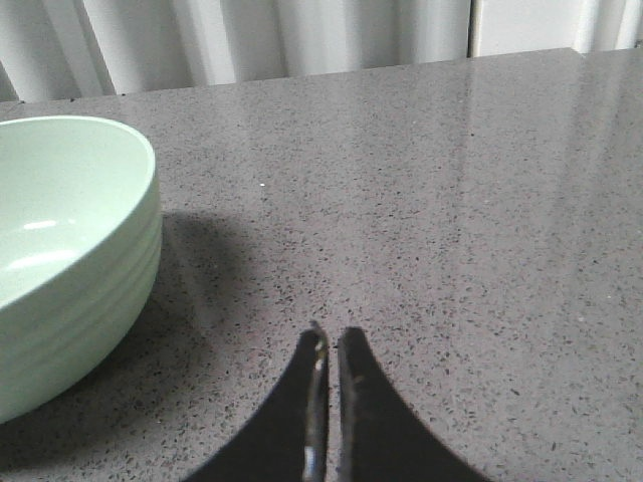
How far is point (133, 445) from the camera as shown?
0.226 metres

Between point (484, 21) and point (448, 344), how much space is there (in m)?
0.447

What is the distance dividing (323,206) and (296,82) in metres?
0.273

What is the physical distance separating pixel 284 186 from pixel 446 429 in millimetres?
235

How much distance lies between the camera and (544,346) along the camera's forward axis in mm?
246

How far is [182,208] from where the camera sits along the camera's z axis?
38.7cm

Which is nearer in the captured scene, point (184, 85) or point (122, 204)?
point (122, 204)

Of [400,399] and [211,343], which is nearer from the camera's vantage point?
[400,399]

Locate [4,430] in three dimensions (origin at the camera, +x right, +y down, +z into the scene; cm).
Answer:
(-15.6, 9.7, 24.0)

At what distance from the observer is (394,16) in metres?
0.588

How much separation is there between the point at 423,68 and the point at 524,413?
45.0 centimetres

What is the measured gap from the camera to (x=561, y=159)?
1.261ft

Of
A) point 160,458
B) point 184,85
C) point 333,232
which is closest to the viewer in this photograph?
point 160,458

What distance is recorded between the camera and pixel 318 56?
0.607 m

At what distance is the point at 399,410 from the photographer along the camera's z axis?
0.256 ft

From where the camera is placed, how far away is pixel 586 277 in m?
0.281

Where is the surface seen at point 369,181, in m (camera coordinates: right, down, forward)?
(0.035, -0.039, 0.389)

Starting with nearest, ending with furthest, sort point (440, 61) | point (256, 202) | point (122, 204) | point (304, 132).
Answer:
point (122, 204)
point (256, 202)
point (304, 132)
point (440, 61)

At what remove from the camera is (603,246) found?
301 mm

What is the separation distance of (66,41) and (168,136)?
23.1 centimetres

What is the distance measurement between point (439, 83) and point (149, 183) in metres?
0.394

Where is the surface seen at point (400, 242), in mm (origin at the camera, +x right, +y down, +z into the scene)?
(49, 8, 324)

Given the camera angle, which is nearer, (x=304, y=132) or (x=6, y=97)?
(x=304, y=132)
